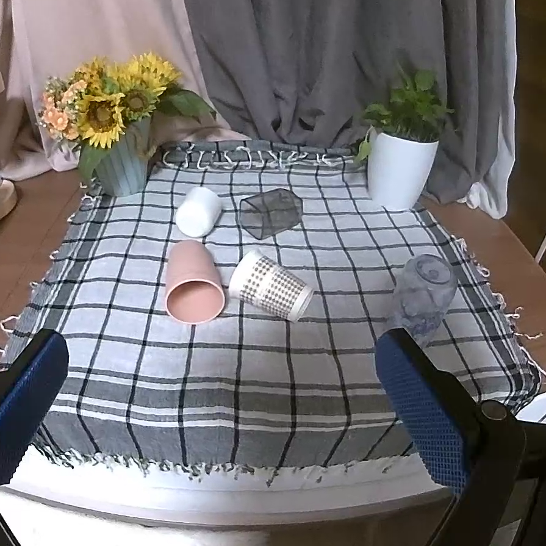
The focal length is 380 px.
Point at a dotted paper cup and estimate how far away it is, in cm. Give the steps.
Pixel: (270, 285)
Edges: (235, 269), (308, 306)
Span in the image = √((308 − 235)² + (306 − 269)²) = 82 px
Real span ≈ 10.3 cm
Distance = focal length × real span / span in the image = 380 × 10.3 / 82 = 47.7 cm
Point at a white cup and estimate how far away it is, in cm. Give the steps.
Pixel: (199, 211)
Edges: (180, 202), (215, 224)
Span in the image = √((215 − 180)² + (224 − 202)²) = 41 px
Real span ≈ 6.7 cm
Distance = focal length × real span / span in the image = 380 × 6.7 / 41 = 62.1 cm
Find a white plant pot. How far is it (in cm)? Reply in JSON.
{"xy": [399, 171], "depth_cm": 63.9}
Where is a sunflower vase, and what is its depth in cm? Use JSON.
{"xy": [121, 165], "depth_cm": 69.9}
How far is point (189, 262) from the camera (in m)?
0.47
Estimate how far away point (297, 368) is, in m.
0.41
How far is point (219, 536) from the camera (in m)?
0.75
